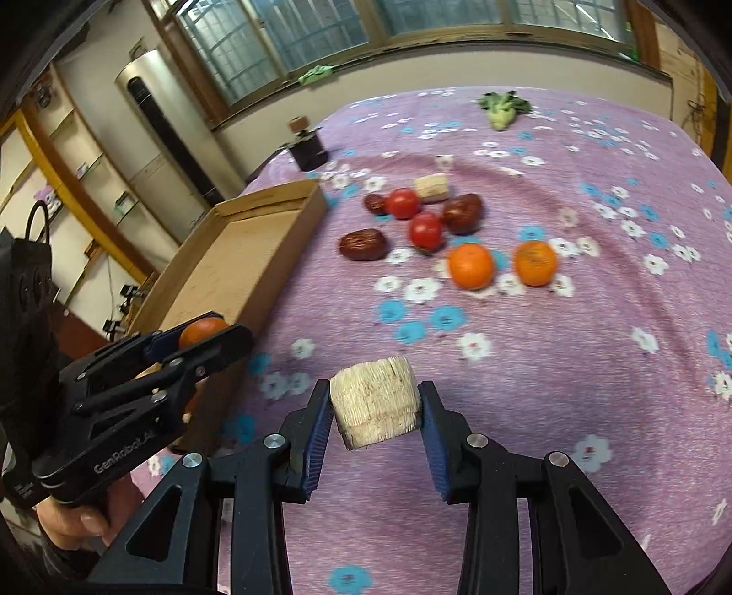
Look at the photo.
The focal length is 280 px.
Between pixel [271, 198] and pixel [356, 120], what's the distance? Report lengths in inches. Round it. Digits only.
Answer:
14
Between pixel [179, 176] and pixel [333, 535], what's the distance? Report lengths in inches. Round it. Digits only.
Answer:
86
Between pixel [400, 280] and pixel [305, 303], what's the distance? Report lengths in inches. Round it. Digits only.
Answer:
3
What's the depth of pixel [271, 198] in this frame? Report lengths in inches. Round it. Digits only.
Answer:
13
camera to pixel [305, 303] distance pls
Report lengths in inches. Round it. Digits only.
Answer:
9
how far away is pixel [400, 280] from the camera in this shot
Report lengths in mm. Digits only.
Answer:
217
